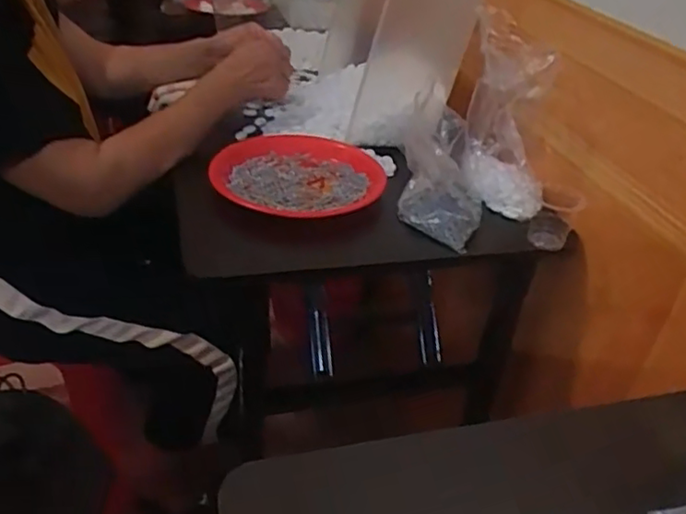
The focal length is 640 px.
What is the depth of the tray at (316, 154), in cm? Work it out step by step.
Edges: (208, 171), (387, 181)
Actual span: about 25.3 cm
Apparent span = sqrt((387 - 208)^2 + (181 - 171)^2) = 179 px
Distance = focal length * actual span / apparent span = 640 * 25.3 / 179 = 90.5 cm
